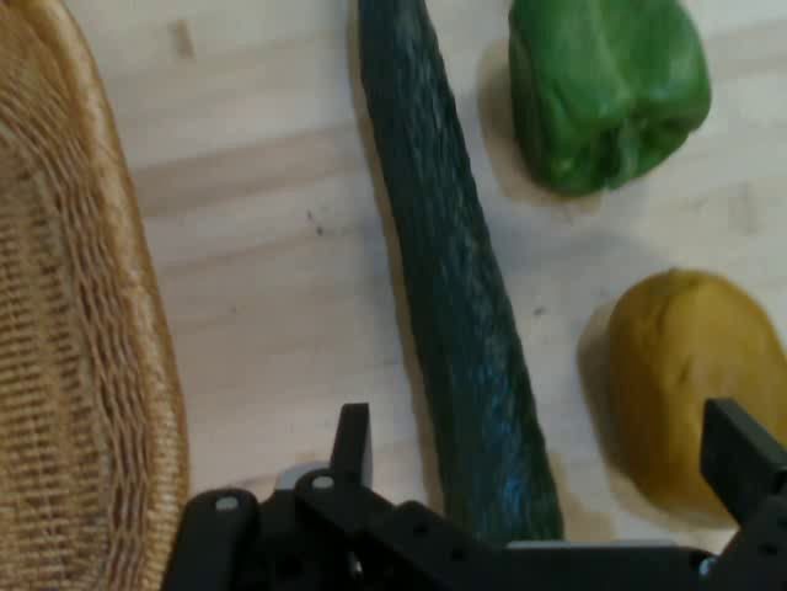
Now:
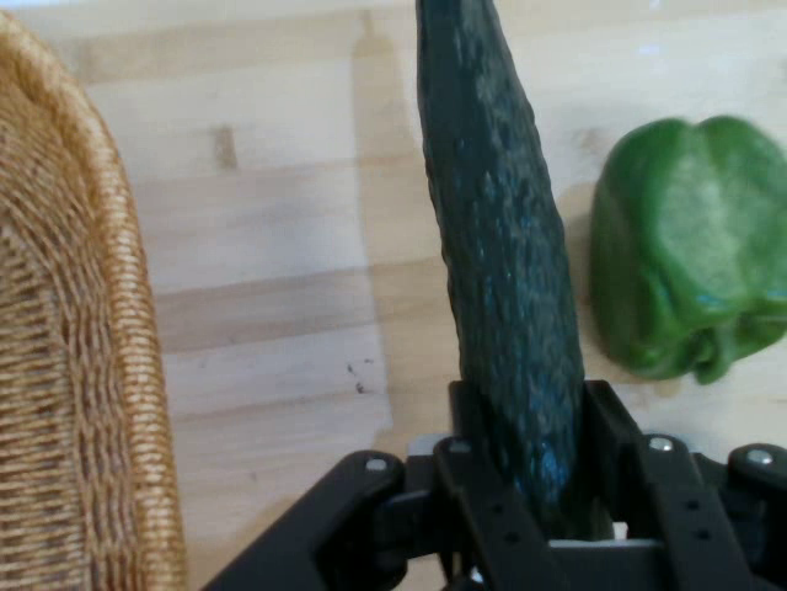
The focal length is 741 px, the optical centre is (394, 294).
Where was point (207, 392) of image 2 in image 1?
[187, 246]
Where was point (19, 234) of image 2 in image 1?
[10, 128]
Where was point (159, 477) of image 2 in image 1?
[140, 274]
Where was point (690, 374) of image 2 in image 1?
[606, 188]
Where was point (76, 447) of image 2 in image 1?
[79, 296]
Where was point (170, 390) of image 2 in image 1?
[151, 246]
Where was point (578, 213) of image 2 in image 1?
[499, 63]
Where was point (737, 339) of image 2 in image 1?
[639, 147]
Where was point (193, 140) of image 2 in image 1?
[153, 35]
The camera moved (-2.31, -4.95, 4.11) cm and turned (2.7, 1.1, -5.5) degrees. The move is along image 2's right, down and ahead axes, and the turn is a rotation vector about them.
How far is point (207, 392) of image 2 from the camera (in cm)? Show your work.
In image 1: (187, 246)
Lens distortion: small
With the camera's turn undone = (187, 246) rotated by (-2.7, -1.1, 5.5) degrees = (176, 260)
Disparity in y = 260 - 392 = -132 px
Pixels from centre = 260 - 294 = -34 px
Depth = (focal length · move down - pixels from centre · move ahead) / disparity = (741 · (-4.95) - (-34) · 4.11) / (-132) = (-3667.95 - (-139.74)) / (-132) = -3528.21 / (-132) = 26.7 cm
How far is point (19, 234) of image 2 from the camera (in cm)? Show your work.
In image 1: (10, 128)
Lens distortion: small
With the camera's turn undone = (10, 128) rotated by (-2.7, -1.1, 5.5) degrees = (12, 126)
Disparity in y = 126 - 234 = -108 px
Pixels from centre = 126 - 294 = -168 px
Depth = (focal length · move down - pixels from centre · move ahead) / disparity = (741 · (-4.95) - (-168) · 4.11) / (-108) = (-3667.95 - (-690.48)) / (-108) = -2977.47 / (-108) = 27.6 cm
